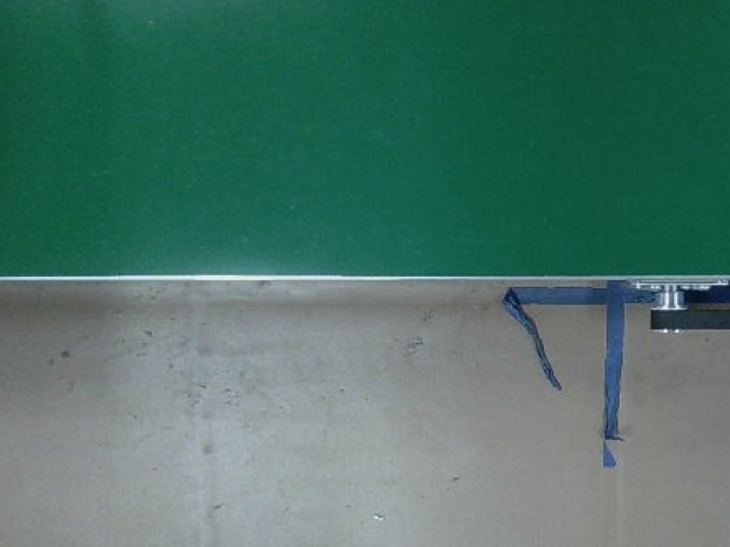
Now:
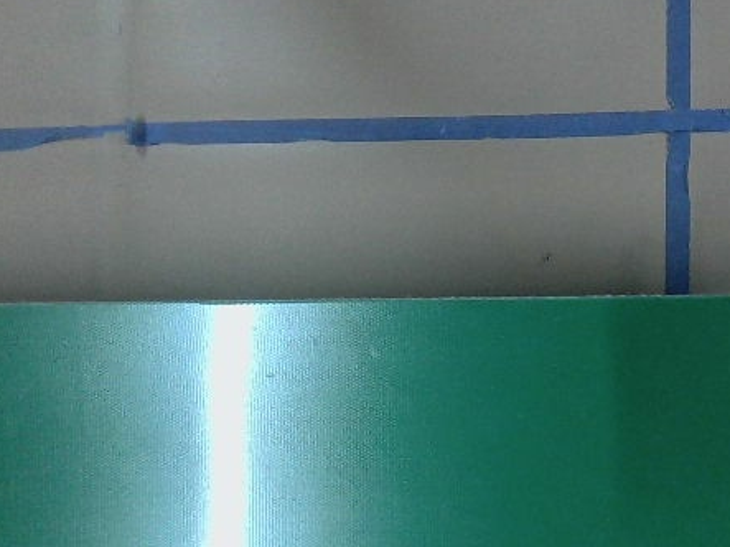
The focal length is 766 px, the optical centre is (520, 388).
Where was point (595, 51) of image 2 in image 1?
out of view
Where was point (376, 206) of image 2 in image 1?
out of view
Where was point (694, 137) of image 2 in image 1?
out of view
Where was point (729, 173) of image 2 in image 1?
out of view
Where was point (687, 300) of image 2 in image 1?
out of view
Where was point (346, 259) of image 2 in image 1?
out of view
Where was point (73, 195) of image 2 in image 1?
out of view
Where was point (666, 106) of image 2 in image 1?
out of view
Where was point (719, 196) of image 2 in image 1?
out of view
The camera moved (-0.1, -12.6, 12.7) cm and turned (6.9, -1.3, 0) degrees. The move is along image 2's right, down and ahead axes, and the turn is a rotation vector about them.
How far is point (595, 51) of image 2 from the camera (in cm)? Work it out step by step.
Same point in image 1: out of view, so can't triangulate
Depth by eye ≈ 32.6 cm
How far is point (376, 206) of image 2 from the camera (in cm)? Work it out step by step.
Same point in image 1: out of view, so can't triangulate
Depth by eye ≈ 33.1 cm
